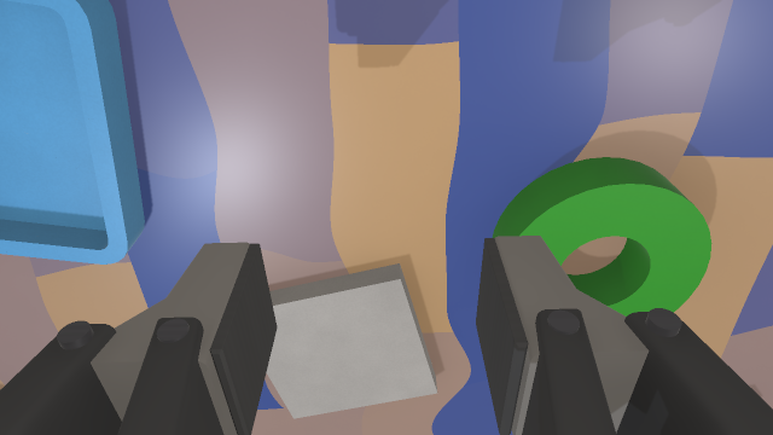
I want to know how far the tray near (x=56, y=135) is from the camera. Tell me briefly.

Looks like 15.9 cm.

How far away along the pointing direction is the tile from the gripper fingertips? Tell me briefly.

Close to 6.1 cm.

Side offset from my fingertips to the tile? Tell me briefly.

Should be 1.3 cm to the left.

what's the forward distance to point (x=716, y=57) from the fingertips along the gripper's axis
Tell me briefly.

7.3 cm.

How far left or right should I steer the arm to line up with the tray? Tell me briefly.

10.4 cm to the left, more or less.

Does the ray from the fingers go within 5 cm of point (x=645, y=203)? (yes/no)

no

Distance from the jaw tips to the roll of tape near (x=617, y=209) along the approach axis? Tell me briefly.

Roughly 5.3 cm ahead of the tips.

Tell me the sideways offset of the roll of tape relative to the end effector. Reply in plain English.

7.7 cm to the right to line up with the roll of tape.

